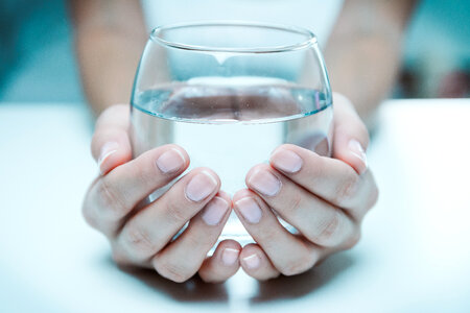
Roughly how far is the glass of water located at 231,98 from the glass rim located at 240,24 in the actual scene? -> 4.5 cm
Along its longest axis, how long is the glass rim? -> 7.5 cm
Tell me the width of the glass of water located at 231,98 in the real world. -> 8.8 cm
